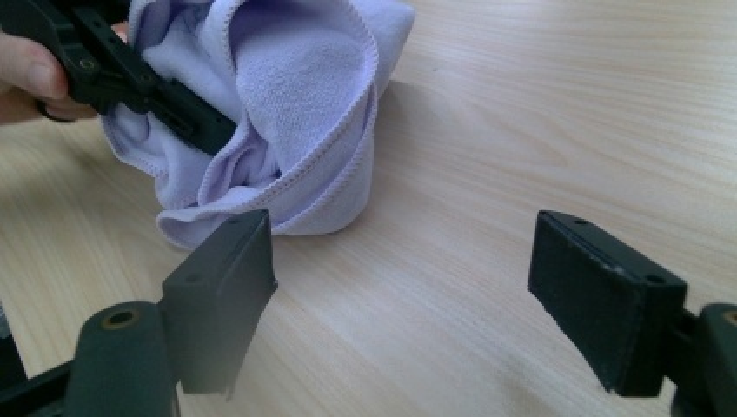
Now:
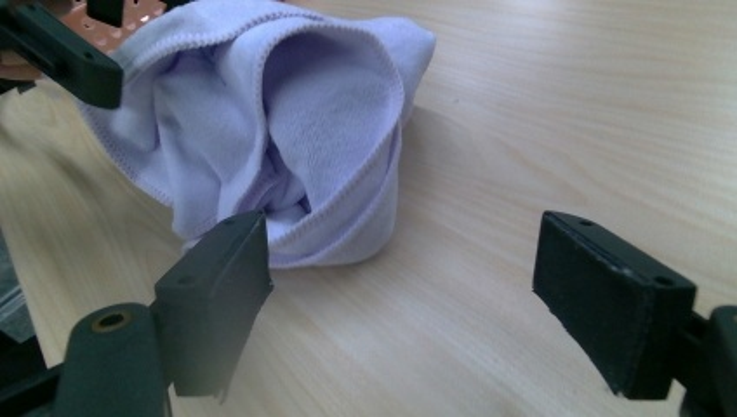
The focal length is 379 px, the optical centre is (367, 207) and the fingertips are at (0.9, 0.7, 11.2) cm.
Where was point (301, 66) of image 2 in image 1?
[271, 24]
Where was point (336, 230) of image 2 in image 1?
[306, 196]
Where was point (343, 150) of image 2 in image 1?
[314, 112]
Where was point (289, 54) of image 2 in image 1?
[259, 13]
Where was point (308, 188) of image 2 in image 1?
[277, 151]
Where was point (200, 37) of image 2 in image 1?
out of view
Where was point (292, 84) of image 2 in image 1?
[262, 42]
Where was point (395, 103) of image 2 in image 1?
[369, 66]
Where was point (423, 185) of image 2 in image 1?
[401, 153]
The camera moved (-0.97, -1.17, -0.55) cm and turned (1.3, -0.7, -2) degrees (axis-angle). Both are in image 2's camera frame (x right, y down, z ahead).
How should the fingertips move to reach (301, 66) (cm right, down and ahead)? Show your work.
Same point in image 1: (271, 24)
Lens distortion: small
With the camera's turn undone = (271, 24) rotated by (-1.3, 0.7, 2) degrees = (283, 32)
Parallax in y = 32 - 66 = -34 px
Pixels from centre = 32 - 207 = -175 px
Depth = (focal length × move down - pixels from centre × move ahead) / parallax = (379 × (-1.17) - (-175) × (-0.55)) / (-34) = (-443.43 - 96.25) / (-34) = -539.68 / (-34) = 15.9 cm
Right of the camera = (x - centre x) × depth / focal length = (301 - 367) × 15.9 / 379 = -2.8 cm
Down from the camera = (y - centre y) × depth / focal length = (66 - 207) × 15.9 / 379 = -5.9 cm
From the fingertips = (right, down, depth) - fingertips = (-2.8, -5.9, 15.9) - (0.9, 0.7, 11.2) = (-3.7, -6.6, 4.7) cm
Is that point where the fingertips would close? no
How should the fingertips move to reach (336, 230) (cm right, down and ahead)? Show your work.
Same point in image 1: (306, 196)
Lens distortion: small
With the camera's turn undone = (306, 196) rotated by (-1.3, 0.7, 2) degrees = (311, 203)
Parallax in y = 203 - 230 = -27 px
Pixels from centre = 203 - 207 = -4 px
Depth = (focal length × move down - pixels from centre × move ahead) / parallax = (379 × (-1.17) - (-4) × (-0.55)) / (-27) = (-443.43 - 2.2) / (-27) = -445.63 / (-27) = 16.5 cm
Right of the camera = (x - centre x) × depth / focal length = (336 - 367) × 16.5 / 379 = -1.3 cm
Down from the camera = (y - centre y) × depth / focal length = (230 - 207) × 16.5 / 379 = 1.0 cm
From the fingertips = (right, down, depth) - fingertips = (-1.3, 1.0, 16.5) - (0.9, 0.7, 11.2) = (-2.2, 0.3, 5.3) cm
Is that point where the fingertips would close? no
